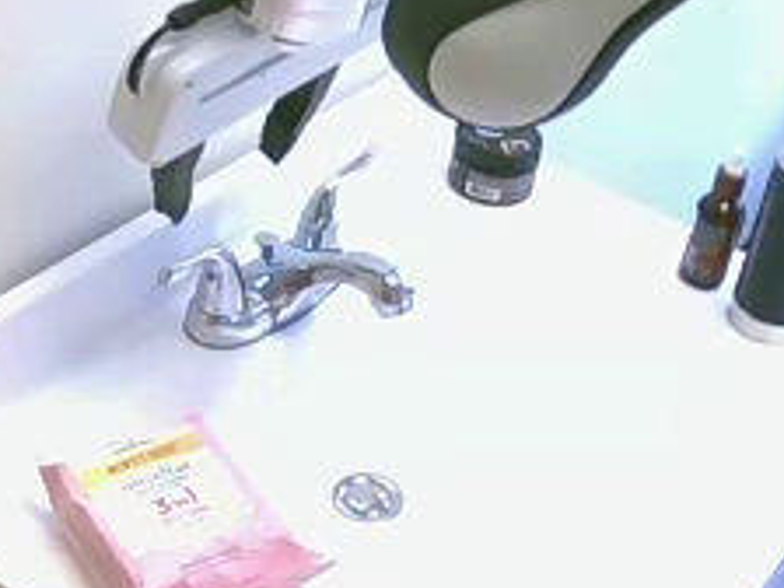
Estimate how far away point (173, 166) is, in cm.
79.0
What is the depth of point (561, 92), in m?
0.608
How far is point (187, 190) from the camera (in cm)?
81.1
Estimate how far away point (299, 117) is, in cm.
85.4
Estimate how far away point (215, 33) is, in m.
0.694
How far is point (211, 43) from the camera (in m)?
0.690
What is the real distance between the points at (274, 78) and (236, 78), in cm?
3.6
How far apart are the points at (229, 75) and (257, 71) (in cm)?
2.2
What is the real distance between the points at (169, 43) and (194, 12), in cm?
1.9
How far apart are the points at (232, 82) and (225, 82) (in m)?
0.006
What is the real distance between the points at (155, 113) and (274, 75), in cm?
8.6
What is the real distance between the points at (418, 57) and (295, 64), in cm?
18.9
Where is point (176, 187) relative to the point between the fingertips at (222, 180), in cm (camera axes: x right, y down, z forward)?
-1.6, 1.7, -6.4
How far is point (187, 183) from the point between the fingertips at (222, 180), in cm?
6.9
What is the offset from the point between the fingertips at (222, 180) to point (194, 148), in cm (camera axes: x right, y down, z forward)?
0.1, 0.2, -9.8
